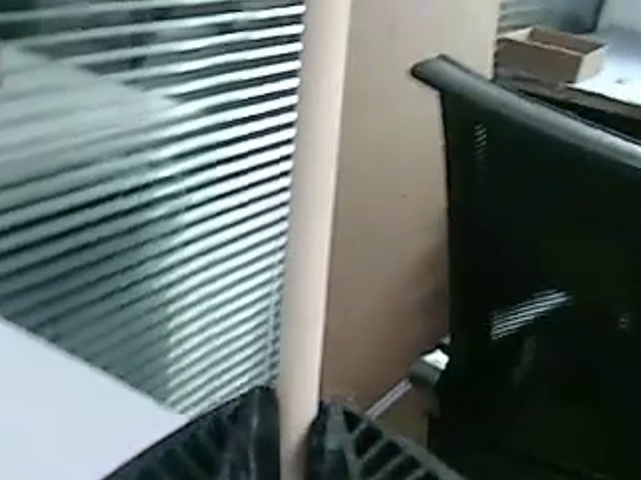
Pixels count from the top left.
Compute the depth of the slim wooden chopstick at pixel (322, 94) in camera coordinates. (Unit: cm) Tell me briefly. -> The slim wooden chopstick at pixel (322, 94) sits 11.9 centimetres from the camera.
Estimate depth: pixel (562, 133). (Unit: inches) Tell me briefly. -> Measured from the camera, pixel (562, 133) is 23.6 inches away.
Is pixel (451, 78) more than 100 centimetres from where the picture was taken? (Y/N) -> N
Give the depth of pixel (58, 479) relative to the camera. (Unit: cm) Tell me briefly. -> Along the camera's viewing axis, pixel (58, 479) is 46.2 centimetres out.
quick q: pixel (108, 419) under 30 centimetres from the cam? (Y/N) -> N
